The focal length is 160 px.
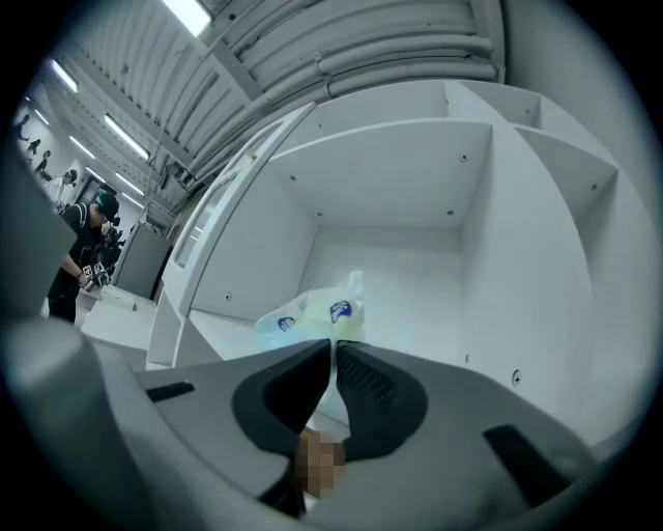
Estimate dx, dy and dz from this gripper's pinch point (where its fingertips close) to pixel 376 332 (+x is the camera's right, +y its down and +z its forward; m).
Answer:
(0.097, 0.086, 0.193)

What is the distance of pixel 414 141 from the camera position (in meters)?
0.170

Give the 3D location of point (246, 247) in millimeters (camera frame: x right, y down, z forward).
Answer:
(-160, -32, 267)

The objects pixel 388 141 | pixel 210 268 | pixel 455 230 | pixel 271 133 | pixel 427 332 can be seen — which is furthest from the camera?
pixel 271 133

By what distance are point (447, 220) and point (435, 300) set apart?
0.171 m

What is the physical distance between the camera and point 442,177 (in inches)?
8.05

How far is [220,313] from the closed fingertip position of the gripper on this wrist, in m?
0.224

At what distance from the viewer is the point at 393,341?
0.280 m

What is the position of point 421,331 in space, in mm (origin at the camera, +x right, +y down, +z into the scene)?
(171, 129, 265)

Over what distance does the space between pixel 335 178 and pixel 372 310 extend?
0.278 meters

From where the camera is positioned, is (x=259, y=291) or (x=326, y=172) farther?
(x=259, y=291)

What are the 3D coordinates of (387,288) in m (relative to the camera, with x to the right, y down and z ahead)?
(0.118, 0.052, 0.321)

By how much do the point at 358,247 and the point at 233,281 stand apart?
0.287m

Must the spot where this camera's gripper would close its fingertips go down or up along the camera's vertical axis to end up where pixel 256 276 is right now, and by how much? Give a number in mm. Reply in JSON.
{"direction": "up", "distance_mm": 29}

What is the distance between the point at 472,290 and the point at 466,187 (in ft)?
0.571

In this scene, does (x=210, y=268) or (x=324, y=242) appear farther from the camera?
(x=324, y=242)

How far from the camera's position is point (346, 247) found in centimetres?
40.1

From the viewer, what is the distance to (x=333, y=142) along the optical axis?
21.0cm

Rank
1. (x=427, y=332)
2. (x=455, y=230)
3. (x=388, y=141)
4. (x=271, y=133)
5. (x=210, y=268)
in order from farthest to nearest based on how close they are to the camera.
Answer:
(x=271, y=133) → (x=455, y=230) → (x=427, y=332) → (x=210, y=268) → (x=388, y=141)

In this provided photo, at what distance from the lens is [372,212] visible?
34.2 cm

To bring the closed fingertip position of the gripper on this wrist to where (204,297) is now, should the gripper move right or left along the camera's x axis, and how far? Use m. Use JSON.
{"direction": "left", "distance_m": 0.195}

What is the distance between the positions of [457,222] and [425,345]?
0.261 metres

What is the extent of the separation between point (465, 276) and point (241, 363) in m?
0.352

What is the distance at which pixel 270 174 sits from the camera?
28.9 cm

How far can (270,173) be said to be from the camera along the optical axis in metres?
0.288

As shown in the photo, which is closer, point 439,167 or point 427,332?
point 439,167

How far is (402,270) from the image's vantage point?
32.2 cm
